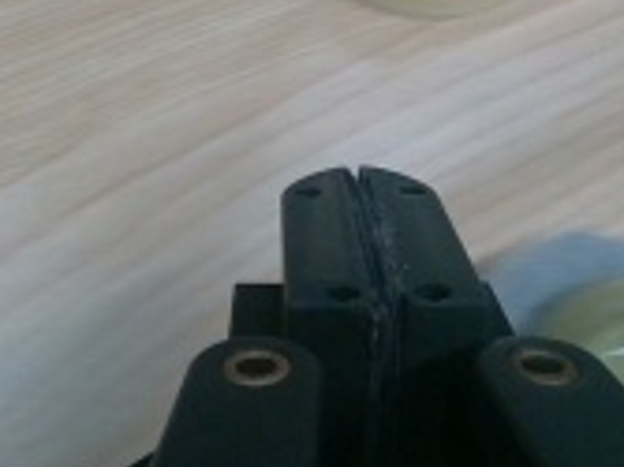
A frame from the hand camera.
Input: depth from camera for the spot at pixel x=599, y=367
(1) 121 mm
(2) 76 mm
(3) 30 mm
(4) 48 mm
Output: 2
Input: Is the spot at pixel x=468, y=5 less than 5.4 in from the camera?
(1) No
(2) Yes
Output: 1
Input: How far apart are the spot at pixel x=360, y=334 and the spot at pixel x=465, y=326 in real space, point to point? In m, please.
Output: 0.011 m
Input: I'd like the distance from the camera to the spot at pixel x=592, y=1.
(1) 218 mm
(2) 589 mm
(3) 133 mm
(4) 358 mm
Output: 1
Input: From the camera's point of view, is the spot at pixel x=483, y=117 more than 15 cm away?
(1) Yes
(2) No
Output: 1
